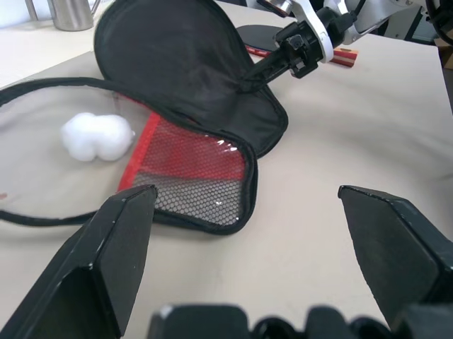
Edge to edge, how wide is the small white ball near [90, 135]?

4 centimetres.

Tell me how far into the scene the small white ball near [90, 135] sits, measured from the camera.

26 centimetres.

